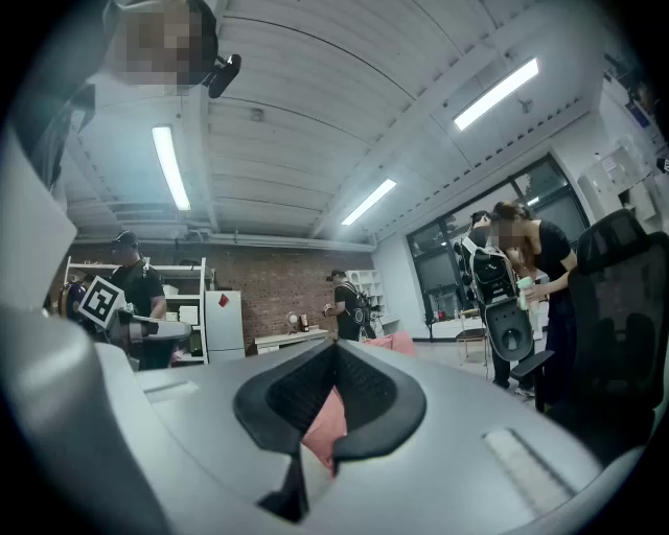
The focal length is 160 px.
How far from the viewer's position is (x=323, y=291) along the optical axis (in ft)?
11.234

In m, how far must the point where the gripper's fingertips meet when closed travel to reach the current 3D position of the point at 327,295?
3.413

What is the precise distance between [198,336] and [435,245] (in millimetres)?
4575

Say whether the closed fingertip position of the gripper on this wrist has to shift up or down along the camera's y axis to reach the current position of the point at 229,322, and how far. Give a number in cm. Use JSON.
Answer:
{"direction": "down", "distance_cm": 80.8}

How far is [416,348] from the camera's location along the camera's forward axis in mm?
2727

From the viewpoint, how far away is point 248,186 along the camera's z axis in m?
2.008

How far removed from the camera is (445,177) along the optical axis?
2250 millimetres

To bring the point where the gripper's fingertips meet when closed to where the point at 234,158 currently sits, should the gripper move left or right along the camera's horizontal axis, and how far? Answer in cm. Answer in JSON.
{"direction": "left", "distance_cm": 126.1}

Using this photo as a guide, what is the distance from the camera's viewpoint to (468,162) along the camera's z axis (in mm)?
1883

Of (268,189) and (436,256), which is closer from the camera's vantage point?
(268,189)

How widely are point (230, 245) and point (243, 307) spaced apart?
46.47 inches

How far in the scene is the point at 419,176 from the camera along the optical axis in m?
2.238

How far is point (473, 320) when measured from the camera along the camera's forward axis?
2.128 meters

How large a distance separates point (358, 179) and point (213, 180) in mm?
2034

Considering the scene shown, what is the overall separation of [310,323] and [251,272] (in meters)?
1.553

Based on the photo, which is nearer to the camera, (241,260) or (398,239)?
(241,260)

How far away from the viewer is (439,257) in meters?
3.041

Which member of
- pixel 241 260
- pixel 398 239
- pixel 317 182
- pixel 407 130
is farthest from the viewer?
pixel 398 239

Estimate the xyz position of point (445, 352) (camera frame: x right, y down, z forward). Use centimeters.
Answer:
(179.6, 152.5, 212.5)

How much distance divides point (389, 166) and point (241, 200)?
2.336 m

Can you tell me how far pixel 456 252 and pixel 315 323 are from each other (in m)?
3.214

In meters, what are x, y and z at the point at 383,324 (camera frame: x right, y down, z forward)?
(0.947, 1.332, 3.147)

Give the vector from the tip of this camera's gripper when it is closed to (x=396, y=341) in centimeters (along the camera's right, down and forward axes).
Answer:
(38.9, 46.9, 83.1)

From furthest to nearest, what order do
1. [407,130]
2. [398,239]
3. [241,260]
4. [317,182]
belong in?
1. [398,239]
2. [241,260]
3. [317,182]
4. [407,130]

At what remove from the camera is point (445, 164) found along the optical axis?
198.3 centimetres

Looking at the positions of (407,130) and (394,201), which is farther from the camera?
(394,201)

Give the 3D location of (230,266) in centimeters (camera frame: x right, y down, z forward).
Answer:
(-202.8, 9.9, 262.7)
